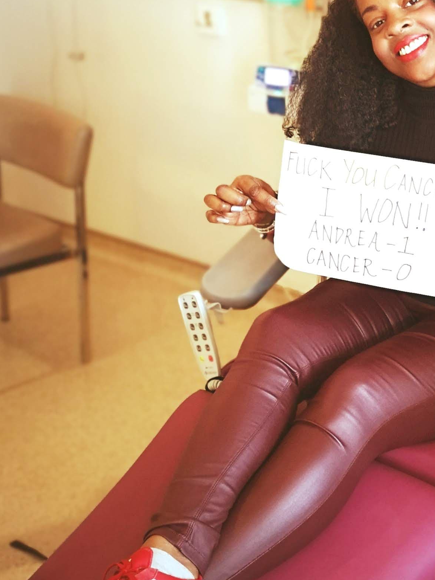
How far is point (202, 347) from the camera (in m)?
1.535
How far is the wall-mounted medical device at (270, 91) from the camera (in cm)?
236.3
